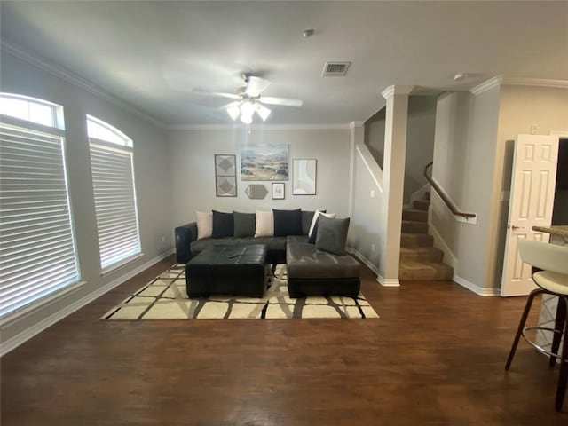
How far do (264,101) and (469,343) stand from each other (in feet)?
10.3

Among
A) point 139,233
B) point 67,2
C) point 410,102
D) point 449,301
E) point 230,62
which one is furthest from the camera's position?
point 410,102

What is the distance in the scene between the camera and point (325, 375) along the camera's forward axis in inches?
69.2

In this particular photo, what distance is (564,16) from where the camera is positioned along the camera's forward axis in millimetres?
1774

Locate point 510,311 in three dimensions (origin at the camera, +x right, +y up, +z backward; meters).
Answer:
(2.53, -1.10, -2.67)

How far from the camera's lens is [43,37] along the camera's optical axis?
6.59 feet

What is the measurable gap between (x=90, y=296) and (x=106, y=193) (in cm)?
135

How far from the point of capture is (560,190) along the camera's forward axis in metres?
3.41

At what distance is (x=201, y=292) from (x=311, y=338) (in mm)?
1462

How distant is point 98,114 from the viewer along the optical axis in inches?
123

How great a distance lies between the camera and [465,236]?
338 cm

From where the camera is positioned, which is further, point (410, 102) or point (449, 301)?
point (410, 102)

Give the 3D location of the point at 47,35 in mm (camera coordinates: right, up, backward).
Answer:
(-1949, 1467, -1974)

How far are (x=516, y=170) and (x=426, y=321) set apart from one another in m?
2.08

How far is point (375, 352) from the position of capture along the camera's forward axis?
201cm

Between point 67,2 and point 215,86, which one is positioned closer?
point 67,2

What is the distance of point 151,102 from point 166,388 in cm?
366

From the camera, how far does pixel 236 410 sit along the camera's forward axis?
1499mm

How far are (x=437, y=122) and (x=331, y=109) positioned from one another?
1.71m

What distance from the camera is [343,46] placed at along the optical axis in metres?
2.13

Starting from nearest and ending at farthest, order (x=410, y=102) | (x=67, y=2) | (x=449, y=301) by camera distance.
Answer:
(x=67, y=2)
(x=449, y=301)
(x=410, y=102)

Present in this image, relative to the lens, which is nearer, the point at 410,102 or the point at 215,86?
the point at 215,86

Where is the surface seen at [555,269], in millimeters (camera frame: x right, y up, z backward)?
(1666, -346, -1472)
